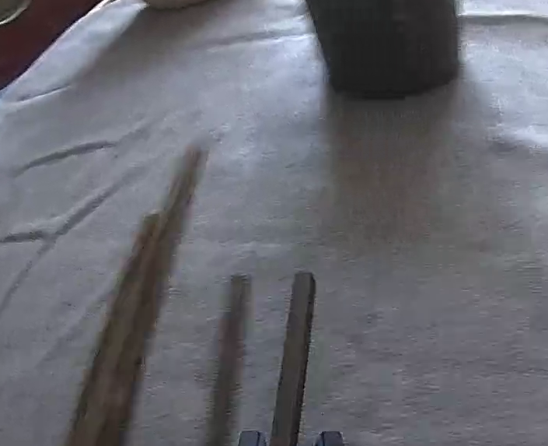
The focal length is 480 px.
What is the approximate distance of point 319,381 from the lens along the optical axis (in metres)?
0.137

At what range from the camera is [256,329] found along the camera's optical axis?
15.6 centimetres

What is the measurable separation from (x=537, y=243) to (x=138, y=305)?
149 millimetres

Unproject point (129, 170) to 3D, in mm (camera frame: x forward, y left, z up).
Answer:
(250, 78, 30)

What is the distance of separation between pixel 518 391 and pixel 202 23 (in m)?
0.364

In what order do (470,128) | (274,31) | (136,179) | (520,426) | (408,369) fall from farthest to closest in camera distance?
(274,31)
(136,179)
(470,128)
(408,369)
(520,426)

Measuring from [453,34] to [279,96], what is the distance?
96 mm

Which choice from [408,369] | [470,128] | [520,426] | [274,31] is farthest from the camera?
[274,31]

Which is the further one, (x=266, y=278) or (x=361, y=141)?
(x=361, y=141)

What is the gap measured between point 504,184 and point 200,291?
0.400 ft

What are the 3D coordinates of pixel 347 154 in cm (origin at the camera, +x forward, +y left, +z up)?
(20.3, -3.1, 3.0)

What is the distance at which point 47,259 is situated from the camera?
224mm

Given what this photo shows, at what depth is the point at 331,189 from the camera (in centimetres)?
19.1

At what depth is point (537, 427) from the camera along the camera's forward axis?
0.107m

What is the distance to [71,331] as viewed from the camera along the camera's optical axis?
7.26 inches

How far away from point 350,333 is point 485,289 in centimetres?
4.6

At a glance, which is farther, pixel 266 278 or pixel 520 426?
pixel 266 278

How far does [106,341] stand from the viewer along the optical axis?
0.174 metres

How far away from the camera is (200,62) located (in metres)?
0.317

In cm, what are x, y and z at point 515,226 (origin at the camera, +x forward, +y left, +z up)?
(15.3, -8.4, 0.2)

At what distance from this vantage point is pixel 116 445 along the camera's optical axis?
0.461ft

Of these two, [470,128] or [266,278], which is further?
[470,128]

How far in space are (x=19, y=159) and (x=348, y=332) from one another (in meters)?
0.291
